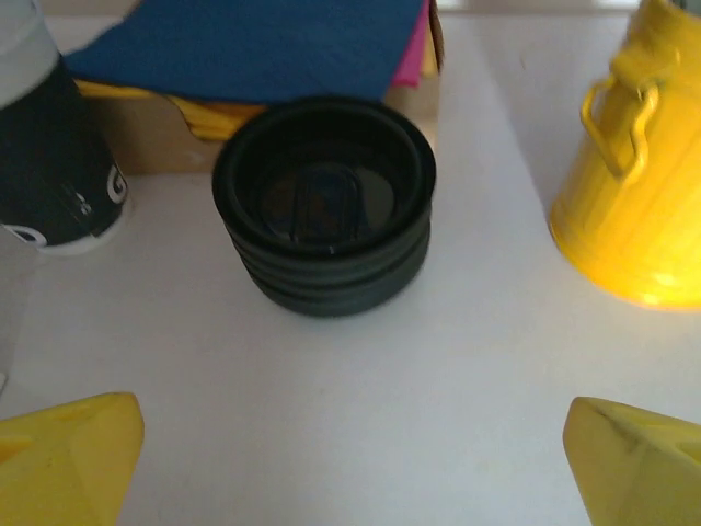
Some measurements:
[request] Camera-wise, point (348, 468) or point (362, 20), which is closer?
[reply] point (348, 468)
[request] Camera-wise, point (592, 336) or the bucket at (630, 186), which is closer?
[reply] the bucket at (630, 186)
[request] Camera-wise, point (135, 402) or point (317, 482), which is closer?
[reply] point (135, 402)
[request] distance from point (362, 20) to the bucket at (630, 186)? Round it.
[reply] 17 centimetres
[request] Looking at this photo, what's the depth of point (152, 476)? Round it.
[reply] 17 centimetres
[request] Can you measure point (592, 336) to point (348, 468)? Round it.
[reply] 12 centimetres
